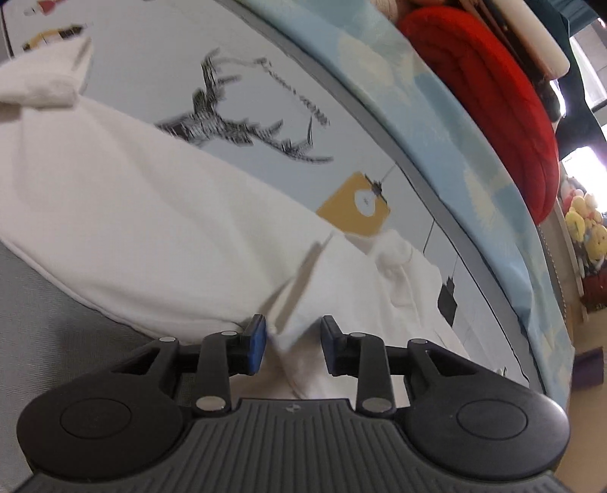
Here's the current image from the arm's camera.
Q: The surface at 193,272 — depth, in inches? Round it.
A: 6 inches
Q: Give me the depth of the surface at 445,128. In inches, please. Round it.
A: 17 inches
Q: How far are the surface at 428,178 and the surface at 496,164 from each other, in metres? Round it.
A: 0.24 metres
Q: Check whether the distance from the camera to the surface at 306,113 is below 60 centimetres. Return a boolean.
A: true
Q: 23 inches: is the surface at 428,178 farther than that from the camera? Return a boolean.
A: false
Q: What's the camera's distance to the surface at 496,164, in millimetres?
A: 456 millimetres
